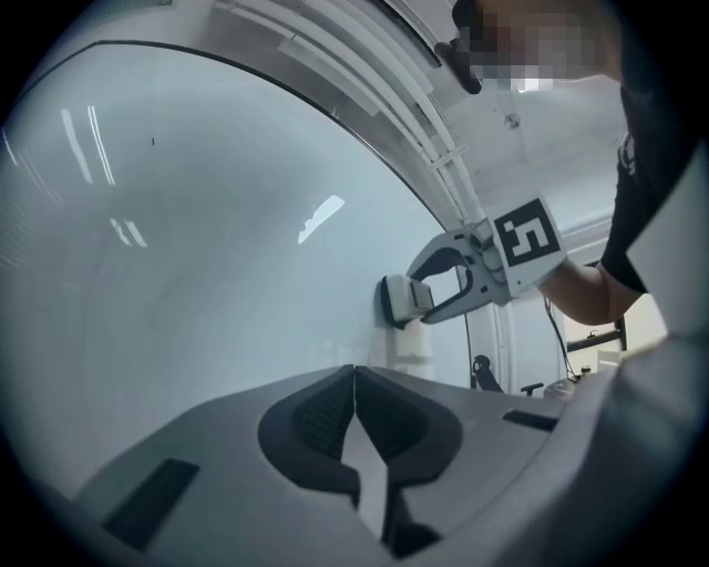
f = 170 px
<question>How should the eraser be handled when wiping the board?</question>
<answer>Grip it firmly by its sides and keep its dark pad flat against the board with light, even pressure.</answer>
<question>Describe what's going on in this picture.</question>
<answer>In a wide, fisheye view of a room, a person in a dark top uses a gray gripper with a square black-and-white marker to hold an eraser by a large white board, while another gripper sits in the foreground.</answer>
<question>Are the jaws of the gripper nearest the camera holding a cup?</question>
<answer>No, they're empty.</answer>
<question>What's the range from the camera to the eraser at (404, 298)? I need it in millimetres. Tell me briefly.</question>
<answer>186 mm from the camera.</answer>
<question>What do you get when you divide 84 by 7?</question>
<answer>12</answer>
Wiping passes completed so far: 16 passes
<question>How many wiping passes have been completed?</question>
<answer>16 passes</answer>
